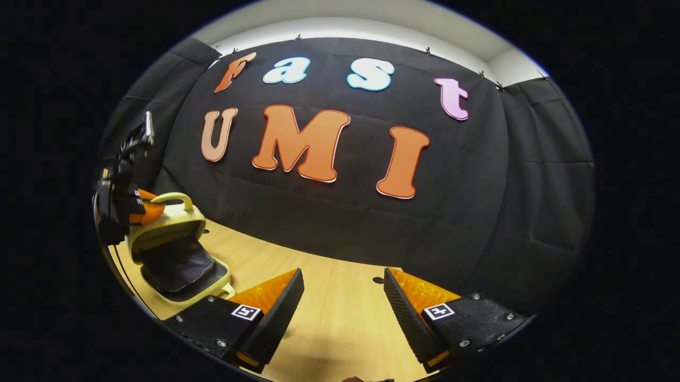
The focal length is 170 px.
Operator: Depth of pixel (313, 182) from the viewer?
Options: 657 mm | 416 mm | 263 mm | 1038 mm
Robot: 657 mm
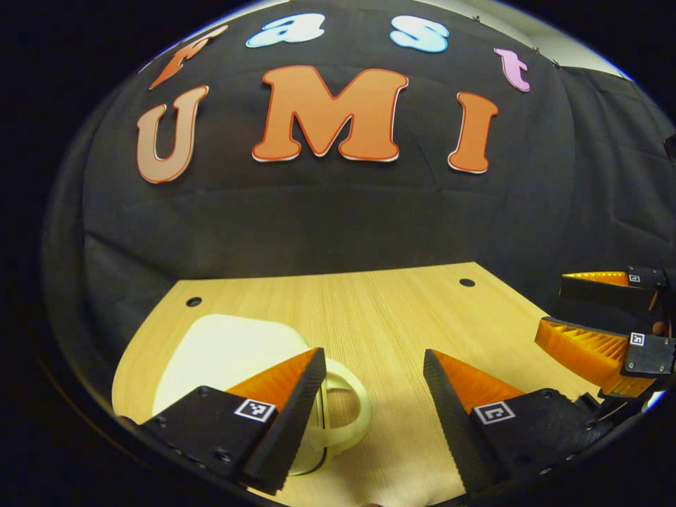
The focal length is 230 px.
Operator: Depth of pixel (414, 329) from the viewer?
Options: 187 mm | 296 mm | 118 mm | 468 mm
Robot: 468 mm
